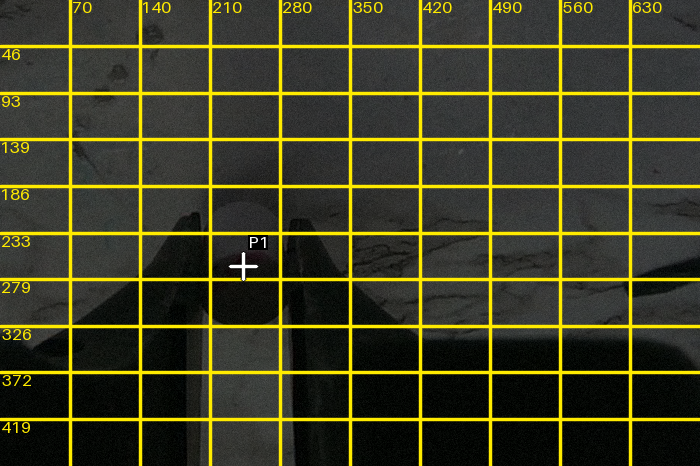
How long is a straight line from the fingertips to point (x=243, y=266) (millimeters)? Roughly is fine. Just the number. 25
